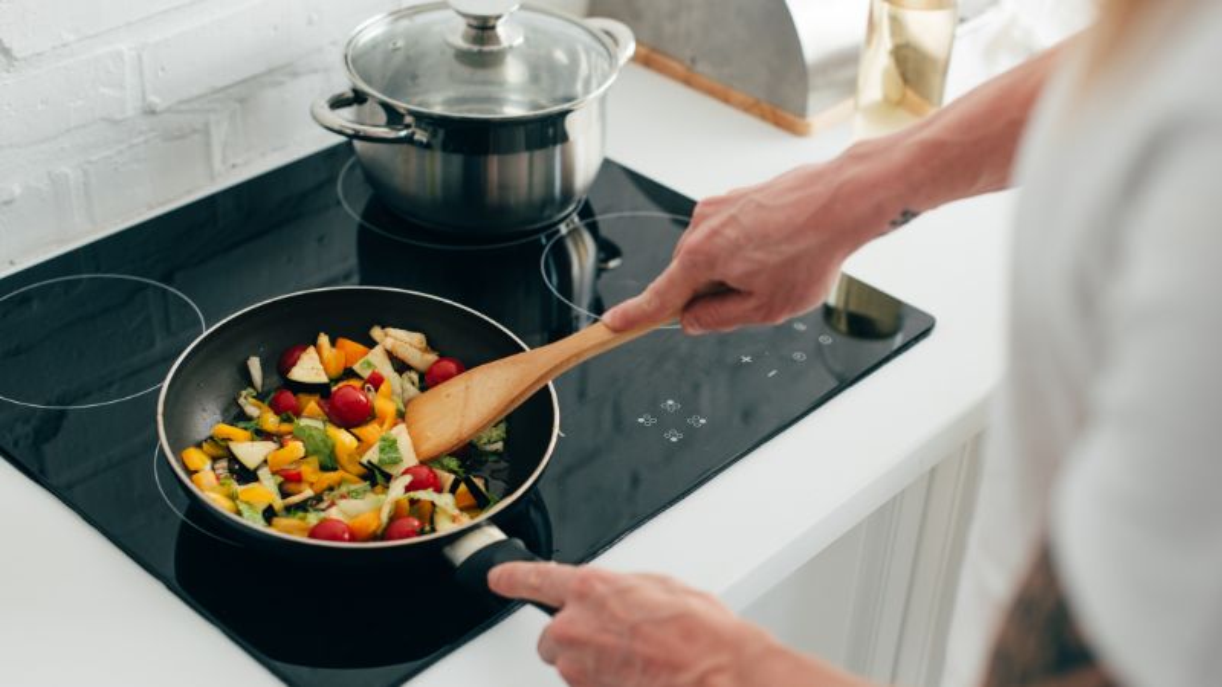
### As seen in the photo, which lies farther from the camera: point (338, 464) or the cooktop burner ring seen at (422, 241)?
the cooktop burner ring seen at (422, 241)

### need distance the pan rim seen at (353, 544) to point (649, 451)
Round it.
24 centimetres

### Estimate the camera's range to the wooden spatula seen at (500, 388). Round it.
144 centimetres

